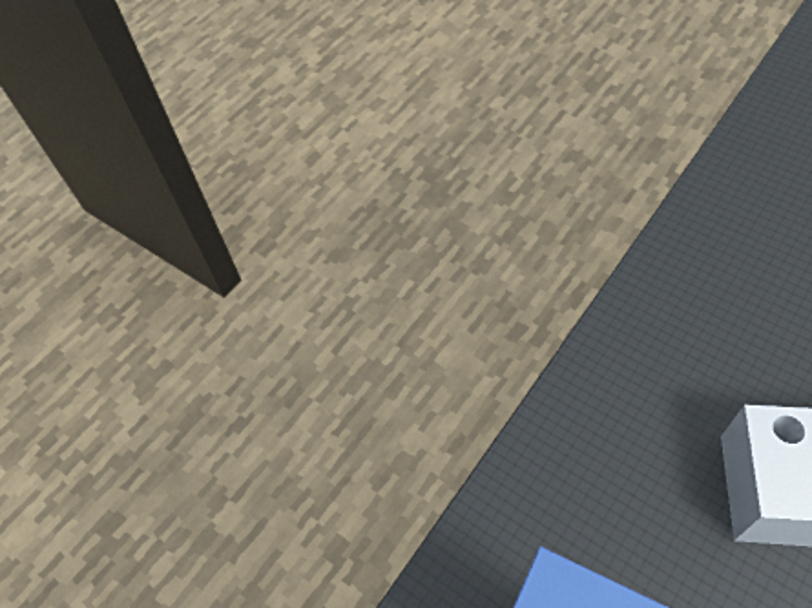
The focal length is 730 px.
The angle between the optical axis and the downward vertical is 34 degrees.
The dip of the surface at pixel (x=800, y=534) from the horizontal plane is 90 degrees.
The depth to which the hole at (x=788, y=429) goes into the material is 1.1 inches.
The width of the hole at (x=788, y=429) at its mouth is 0.8 inches.
